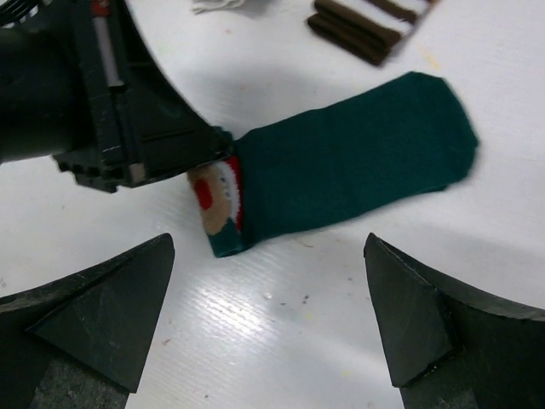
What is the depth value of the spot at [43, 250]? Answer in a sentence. From the lens, the spot at [43, 250] is about 11.2 in away.
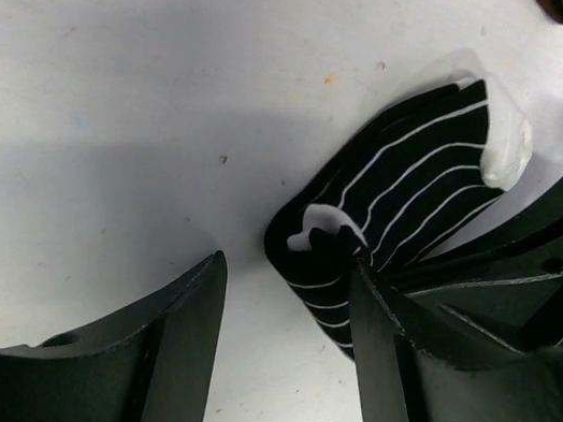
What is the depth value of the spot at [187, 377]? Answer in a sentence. From the lens, the spot at [187, 377] is about 4.1 in away.
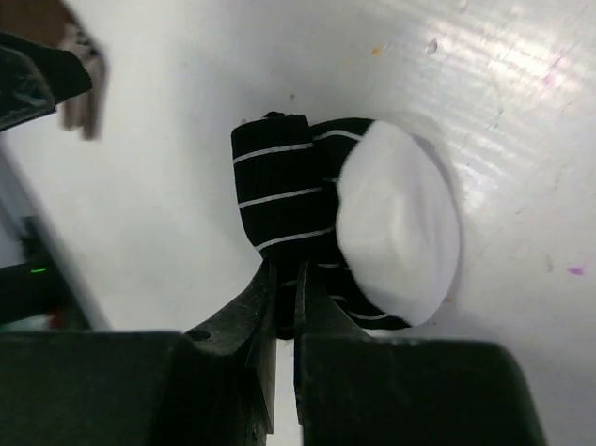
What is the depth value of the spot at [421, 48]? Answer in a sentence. From the lens, the spot at [421, 48] is about 4.8 in away.
